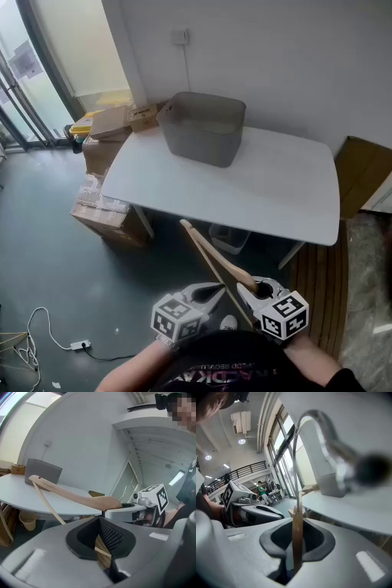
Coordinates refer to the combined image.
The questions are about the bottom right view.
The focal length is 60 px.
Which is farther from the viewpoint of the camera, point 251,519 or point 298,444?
point 298,444

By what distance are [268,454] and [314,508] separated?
17.261ft

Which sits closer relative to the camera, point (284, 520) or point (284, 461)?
point (284, 520)

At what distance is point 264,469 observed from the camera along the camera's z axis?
472.9cm

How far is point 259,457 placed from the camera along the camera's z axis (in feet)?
14.738

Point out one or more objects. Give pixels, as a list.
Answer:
- hook [318, 426]

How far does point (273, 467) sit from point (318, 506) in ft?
15.131

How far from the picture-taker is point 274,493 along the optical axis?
139.34 inches

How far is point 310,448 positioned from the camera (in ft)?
3.423

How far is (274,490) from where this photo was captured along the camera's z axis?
366.9 cm

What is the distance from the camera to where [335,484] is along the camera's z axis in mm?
498

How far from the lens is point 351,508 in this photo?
306 millimetres

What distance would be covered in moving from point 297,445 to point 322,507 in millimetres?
2087

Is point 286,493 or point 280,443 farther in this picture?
point 286,493

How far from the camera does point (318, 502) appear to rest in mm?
625

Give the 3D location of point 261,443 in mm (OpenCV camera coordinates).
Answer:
(-2860, -3916, 3865)

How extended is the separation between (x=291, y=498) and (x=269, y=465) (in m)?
3.079

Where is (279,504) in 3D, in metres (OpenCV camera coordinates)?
(-0.907, 0.876, 3.462)
